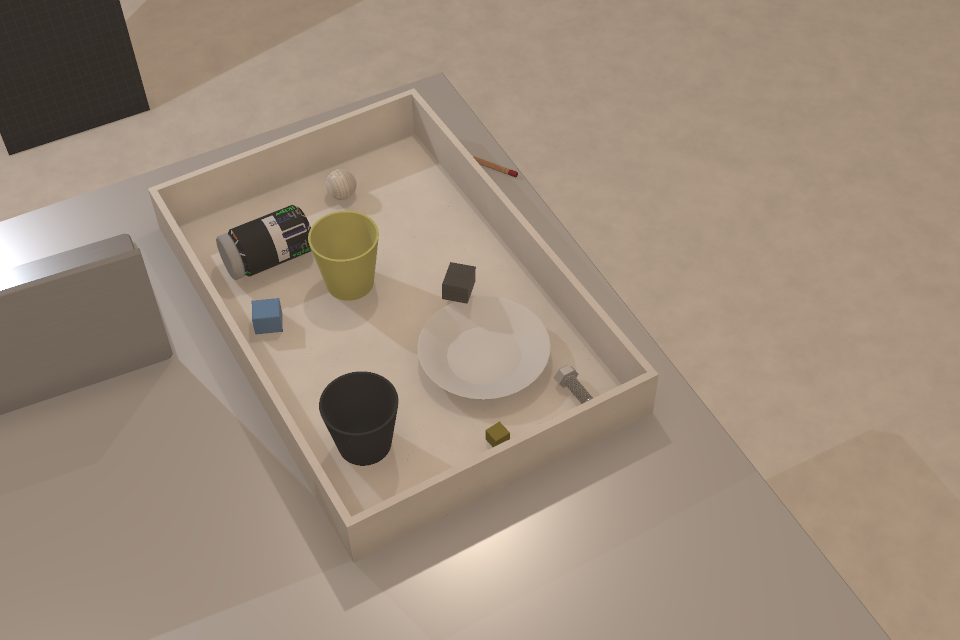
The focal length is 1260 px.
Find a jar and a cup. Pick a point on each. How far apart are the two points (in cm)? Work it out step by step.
Jar: pixel (265, 242), depth ≈ 162.1 cm
Cup: pixel (343, 244), depth ≈ 164.3 cm
Difference in the image plane ≈ 9.8 cm
Depth difference = 164.3 - 162.1 = 2.2 cm
Straight-line distance = sqrt(difference in the image plane^2 + depth difference^2) = sqrt(9.8^2 + 2.2^2) = 10.0 cm
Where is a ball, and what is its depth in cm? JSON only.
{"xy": [341, 184], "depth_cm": 172.0}
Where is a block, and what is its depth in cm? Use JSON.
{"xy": [497, 434], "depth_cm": 146.5}
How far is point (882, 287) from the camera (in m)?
2.534
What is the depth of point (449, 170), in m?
1.772
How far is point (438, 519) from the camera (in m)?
1.417
